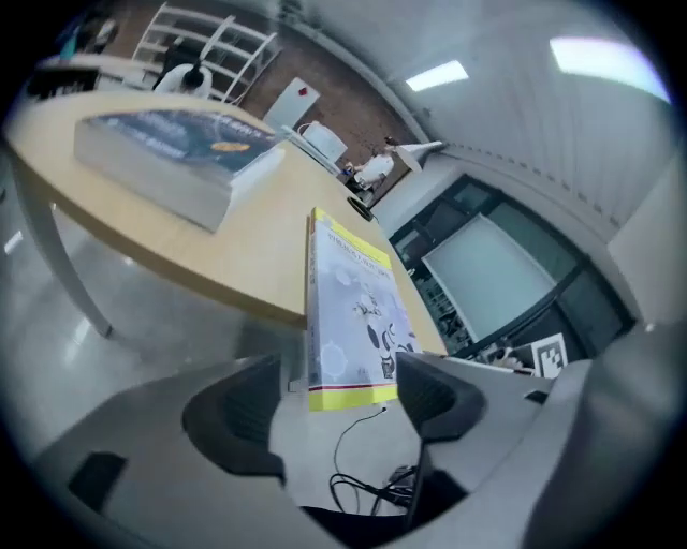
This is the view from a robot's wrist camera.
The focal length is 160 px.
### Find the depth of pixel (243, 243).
I'd say 0.122 metres.

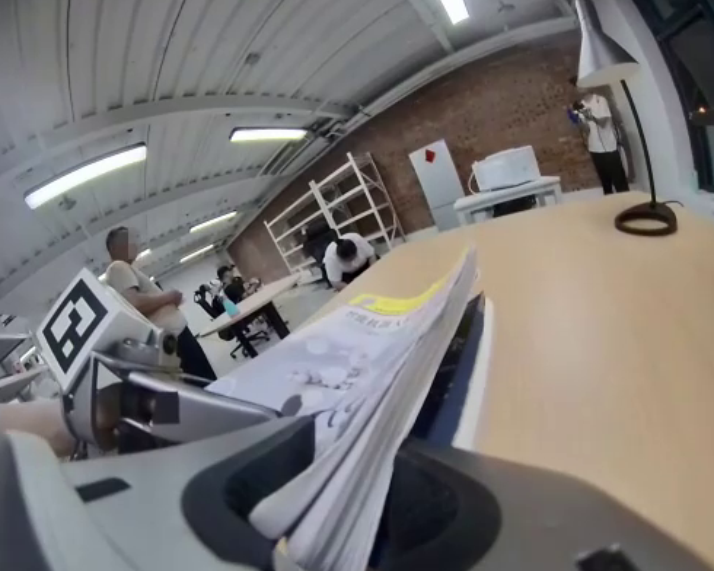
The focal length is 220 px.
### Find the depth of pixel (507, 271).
I'd say 0.359 metres.

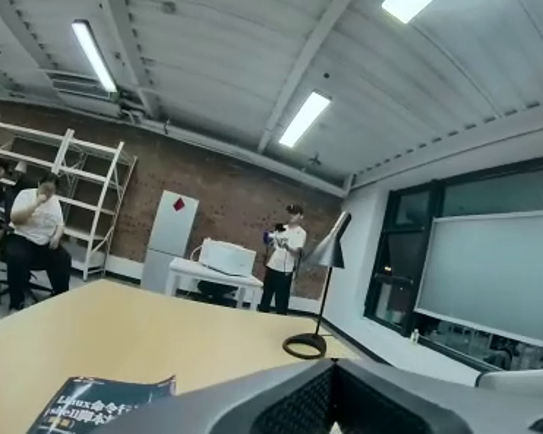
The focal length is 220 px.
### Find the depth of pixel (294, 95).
I'd say 2.528 metres.

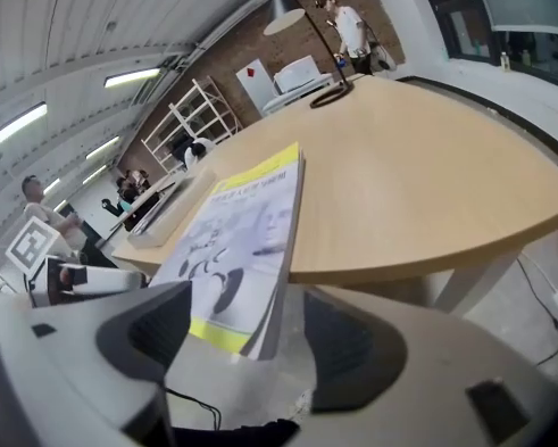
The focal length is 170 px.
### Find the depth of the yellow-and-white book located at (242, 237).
I'd say 0.172 metres.

